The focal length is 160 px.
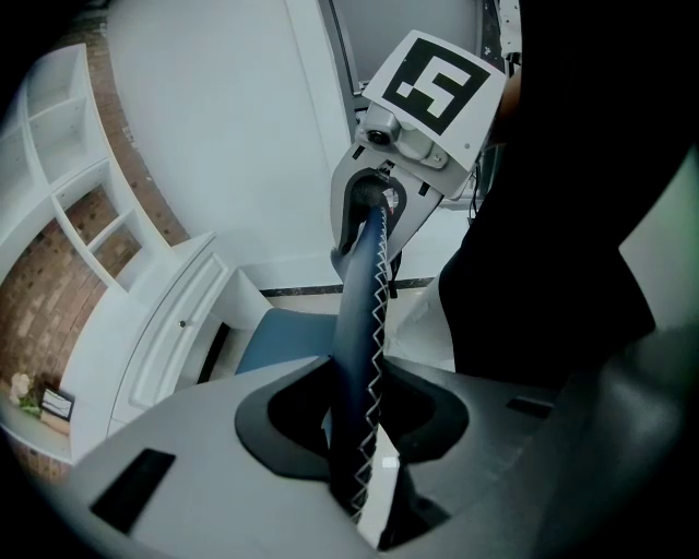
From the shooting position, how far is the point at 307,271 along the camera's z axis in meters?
1.021

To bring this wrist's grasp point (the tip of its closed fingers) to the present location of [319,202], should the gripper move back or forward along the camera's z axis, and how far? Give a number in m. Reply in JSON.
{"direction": "forward", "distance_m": 0.578}

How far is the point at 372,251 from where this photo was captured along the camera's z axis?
114mm

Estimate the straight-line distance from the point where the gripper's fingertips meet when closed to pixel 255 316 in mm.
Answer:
943

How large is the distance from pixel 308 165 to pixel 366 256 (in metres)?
0.651

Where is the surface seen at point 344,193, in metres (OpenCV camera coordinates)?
(-0.002, -0.085, 0.153)

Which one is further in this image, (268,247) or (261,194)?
(268,247)

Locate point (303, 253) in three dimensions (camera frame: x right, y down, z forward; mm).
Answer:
(-248, -143, 920)

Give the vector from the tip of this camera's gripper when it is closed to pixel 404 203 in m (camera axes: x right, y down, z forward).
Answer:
(0.043, -0.119, 0.022)

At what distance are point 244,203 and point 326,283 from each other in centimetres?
67.4

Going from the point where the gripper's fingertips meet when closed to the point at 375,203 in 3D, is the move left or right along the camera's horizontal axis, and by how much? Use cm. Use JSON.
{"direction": "right", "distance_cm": 2.5}

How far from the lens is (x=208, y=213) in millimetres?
742

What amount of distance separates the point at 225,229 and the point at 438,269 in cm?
133.4

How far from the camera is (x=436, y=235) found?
2.699 ft

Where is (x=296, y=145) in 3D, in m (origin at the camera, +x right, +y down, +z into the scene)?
(-0.189, -0.508, 0.511)

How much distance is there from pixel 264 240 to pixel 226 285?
34.0cm

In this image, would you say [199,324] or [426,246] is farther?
[426,246]

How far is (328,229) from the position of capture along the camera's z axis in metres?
0.792

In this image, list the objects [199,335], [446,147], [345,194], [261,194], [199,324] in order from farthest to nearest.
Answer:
[199,335] > [261,194] > [199,324] > [345,194] > [446,147]

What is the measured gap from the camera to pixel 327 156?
54.1cm

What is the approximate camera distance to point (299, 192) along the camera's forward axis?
65.9 cm

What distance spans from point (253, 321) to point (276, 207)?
0.694m

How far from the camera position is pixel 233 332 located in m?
1.078

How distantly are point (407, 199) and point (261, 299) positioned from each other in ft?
2.569

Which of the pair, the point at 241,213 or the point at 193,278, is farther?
the point at 241,213

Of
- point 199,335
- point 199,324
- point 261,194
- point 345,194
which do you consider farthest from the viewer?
point 199,335

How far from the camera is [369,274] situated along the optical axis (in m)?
0.106
